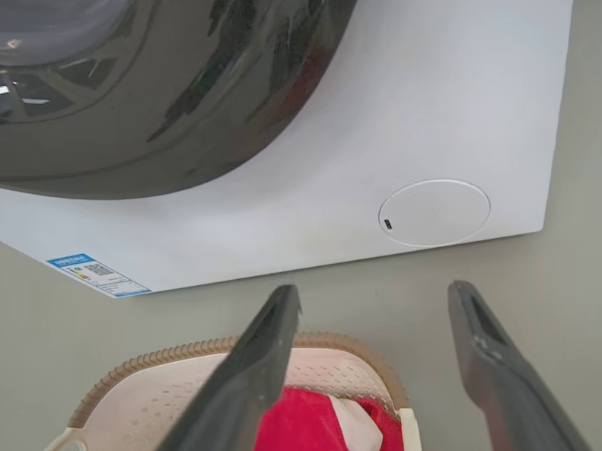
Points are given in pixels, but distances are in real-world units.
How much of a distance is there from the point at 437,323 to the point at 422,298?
1.23 inches

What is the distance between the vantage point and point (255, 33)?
0.527ft

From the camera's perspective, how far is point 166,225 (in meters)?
0.37

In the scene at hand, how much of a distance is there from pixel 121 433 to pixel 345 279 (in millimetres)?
253

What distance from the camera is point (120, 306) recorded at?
1.818 ft

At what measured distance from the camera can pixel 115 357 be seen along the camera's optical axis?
505 mm

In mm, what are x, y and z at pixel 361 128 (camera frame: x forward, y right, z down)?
(245, 40, -64)

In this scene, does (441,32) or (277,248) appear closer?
(441,32)

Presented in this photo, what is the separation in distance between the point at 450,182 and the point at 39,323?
63.2 centimetres

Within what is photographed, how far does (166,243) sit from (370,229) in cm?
20.7

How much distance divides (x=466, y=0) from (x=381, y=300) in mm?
294

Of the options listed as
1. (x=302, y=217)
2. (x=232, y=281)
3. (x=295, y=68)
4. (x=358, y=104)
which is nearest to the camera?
(x=295, y=68)

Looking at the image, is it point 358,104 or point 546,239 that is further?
point 546,239

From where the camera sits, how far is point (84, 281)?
50.7 centimetres

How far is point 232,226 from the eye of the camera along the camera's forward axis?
1.191ft

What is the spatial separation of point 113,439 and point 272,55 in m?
0.35

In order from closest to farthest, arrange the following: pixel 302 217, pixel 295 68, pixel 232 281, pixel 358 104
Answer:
1. pixel 295 68
2. pixel 358 104
3. pixel 302 217
4. pixel 232 281

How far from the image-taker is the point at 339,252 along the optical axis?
385 mm

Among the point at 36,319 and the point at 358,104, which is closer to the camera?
the point at 358,104

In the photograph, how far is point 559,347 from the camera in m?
0.29

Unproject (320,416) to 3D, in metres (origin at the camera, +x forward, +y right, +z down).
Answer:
(0.293, 0.016, 0.152)

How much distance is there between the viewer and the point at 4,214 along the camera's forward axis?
0.39 meters

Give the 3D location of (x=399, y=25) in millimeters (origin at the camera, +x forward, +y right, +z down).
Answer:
(185, 50, -103)
